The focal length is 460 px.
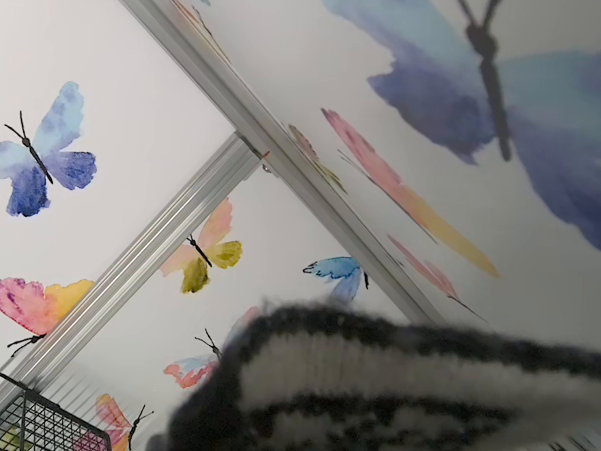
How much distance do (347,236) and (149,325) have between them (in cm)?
25.5

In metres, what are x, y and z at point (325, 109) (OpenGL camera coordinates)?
(0.012, 0.062, -0.273)

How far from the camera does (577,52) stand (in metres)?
0.093

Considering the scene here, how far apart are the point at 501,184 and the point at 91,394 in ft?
1.746

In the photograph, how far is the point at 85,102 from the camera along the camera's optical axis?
39.8 cm

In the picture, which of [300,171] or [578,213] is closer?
[578,213]

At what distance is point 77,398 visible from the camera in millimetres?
528

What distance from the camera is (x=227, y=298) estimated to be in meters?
0.573

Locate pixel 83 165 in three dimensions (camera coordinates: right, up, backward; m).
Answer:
(-0.216, 0.056, -0.422)

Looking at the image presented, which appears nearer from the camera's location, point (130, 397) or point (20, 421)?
point (20, 421)

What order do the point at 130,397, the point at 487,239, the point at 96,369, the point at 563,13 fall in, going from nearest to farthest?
the point at 563,13 < the point at 487,239 < the point at 96,369 < the point at 130,397

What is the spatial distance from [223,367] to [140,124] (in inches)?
15.41

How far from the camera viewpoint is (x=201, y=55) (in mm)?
403

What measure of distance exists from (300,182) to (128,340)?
27.0cm

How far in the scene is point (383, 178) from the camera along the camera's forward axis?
29.6cm

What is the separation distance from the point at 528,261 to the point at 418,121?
0.240ft

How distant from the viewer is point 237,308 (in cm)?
58.7

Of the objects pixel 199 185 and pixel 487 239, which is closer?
pixel 487 239

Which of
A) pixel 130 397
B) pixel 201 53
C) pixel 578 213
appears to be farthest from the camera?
pixel 130 397

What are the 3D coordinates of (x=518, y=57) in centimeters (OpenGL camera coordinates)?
(4.1, 3.1, -10.5)

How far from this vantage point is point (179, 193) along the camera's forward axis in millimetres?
479

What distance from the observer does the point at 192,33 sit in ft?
1.282
